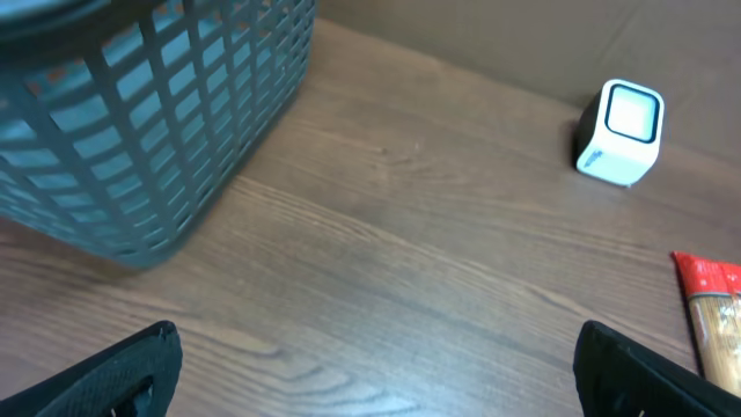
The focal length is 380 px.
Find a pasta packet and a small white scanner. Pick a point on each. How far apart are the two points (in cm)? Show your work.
Pasta packet: pixel (712, 313), depth: about 40.5 cm
Small white scanner: pixel (622, 131), depth: about 50.2 cm
Gap in the image plane: about 22.0 cm
Depth gap = 50.2 - 40.5 = 9.7 cm
Total distance = sqrt(gap in the image plane^2 + depth gap^2) = sqrt(22.0^2 + 9.7^2) = 24.0 cm
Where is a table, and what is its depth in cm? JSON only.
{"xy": [382, 289], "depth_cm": 38.7}
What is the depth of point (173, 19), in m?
0.22
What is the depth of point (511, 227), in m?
0.46
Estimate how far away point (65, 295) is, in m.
0.33
